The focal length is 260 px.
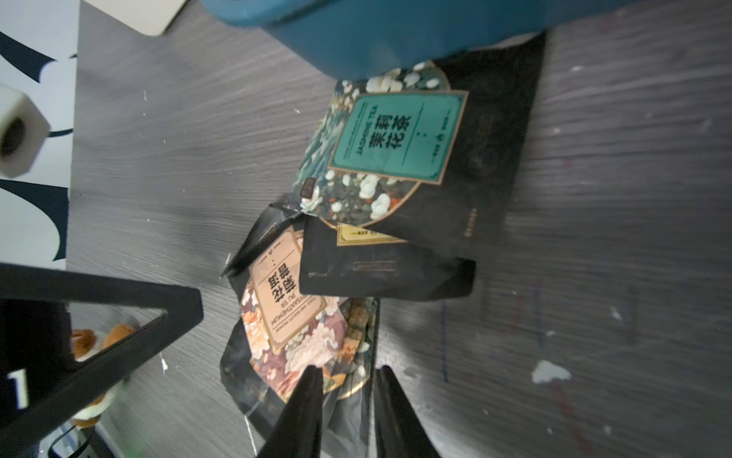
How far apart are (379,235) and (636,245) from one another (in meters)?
0.08

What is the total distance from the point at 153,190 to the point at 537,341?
0.30 metres

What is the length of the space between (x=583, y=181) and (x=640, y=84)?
0.03 m

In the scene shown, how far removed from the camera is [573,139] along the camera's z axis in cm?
8.5

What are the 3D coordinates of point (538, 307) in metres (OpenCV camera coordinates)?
(0.064, 0.025, 0.089)

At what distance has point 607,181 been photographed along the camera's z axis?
0.08 m

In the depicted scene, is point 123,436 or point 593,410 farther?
point 123,436

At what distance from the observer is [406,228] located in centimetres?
8.9

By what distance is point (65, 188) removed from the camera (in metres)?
0.43

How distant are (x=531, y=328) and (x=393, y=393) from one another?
0.05 m

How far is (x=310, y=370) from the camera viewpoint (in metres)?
0.09

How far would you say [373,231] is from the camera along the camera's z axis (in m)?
0.10

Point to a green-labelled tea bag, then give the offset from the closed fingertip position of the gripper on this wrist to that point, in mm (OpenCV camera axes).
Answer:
(395, 134), offset (15, -85, 3)

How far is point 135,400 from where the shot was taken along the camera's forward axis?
25.2 centimetres

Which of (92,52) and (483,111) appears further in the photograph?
(92,52)

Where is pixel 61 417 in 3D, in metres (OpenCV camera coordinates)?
(-0.099, 0.059, 0.086)

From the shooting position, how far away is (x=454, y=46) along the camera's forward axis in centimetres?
8.9

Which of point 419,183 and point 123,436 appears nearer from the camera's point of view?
point 419,183
